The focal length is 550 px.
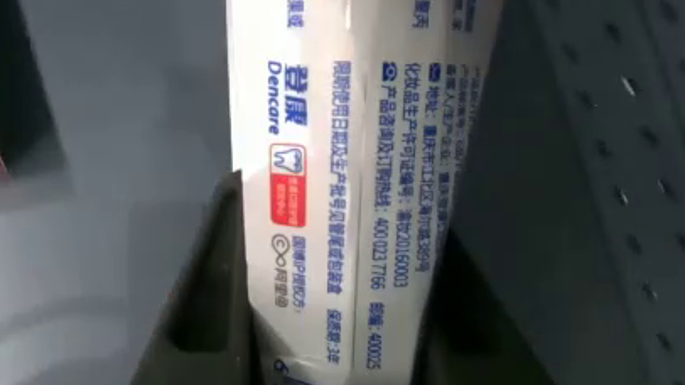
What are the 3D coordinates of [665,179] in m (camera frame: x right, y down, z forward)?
(0.143, -0.005, 0.270)

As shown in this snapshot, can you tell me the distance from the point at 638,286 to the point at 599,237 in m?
0.03

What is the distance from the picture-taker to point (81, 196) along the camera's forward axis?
0.19 meters

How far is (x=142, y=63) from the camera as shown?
0.691 ft

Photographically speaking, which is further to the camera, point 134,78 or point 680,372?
point 680,372

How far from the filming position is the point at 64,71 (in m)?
0.20

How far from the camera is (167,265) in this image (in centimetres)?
19.6

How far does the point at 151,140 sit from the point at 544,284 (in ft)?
0.65

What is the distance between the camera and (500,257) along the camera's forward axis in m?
0.27

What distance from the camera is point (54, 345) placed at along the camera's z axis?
17.6cm

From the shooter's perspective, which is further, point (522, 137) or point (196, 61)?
point (522, 137)

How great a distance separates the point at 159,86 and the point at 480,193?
15.6 cm

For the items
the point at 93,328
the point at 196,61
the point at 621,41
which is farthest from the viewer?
the point at 621,41

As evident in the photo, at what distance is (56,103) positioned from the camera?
192 mm

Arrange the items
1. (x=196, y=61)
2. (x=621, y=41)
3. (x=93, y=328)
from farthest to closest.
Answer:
1. (x=621, y=41)
2. (x=196, y=61)
3. (x=93, y=328)

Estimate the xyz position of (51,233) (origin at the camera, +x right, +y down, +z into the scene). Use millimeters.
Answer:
(-100, 14, 180)

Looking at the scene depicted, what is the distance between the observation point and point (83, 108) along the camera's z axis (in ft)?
0.64

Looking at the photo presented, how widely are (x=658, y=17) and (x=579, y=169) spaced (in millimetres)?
77

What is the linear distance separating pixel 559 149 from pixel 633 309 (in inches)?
3.47

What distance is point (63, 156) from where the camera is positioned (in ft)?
0.62

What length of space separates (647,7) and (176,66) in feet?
0.66

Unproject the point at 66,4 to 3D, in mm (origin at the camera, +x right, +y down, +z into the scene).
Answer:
(-106, -73, 204)

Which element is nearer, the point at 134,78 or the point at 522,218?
the point at 134,78
